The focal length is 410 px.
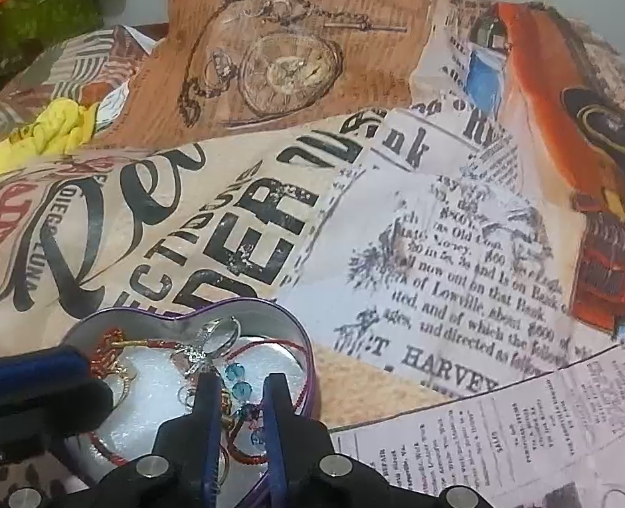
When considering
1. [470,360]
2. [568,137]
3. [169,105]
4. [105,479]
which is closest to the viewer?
[105,479]

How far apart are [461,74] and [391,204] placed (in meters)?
0.288

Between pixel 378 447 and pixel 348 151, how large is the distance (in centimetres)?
18.6

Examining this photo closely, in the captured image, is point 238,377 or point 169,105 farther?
point 169,105

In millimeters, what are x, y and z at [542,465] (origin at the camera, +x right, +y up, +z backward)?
(104, -86, -140)

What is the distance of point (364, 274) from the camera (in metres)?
0.208

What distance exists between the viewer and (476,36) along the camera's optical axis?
0.534 metres

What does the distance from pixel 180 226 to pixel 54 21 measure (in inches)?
58.70

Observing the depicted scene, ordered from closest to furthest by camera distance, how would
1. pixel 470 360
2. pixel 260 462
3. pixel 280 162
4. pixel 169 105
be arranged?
1. pixel 260 462
2. pixel 470 360
3. pixel 280 162
4. pixel 169 105

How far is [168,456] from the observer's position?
0.076 m

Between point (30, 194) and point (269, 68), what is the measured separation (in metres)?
0.322

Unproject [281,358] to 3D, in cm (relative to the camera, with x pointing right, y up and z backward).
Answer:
(-1.1, -3.9, -15.1)

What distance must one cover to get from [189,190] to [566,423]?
0.267 meters

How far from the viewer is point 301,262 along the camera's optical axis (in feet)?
0.711

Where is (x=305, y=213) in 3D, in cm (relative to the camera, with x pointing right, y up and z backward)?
(-0.4, 2.2, -22.6)

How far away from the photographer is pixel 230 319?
0.159 metres

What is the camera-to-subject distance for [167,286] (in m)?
0.207

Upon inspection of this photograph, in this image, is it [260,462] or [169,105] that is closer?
[260,462]

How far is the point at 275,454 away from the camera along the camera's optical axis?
0.271ft

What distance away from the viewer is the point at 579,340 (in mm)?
180

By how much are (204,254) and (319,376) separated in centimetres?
9.0

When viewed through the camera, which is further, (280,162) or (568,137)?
(568,137)

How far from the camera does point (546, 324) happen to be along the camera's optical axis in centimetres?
18.7
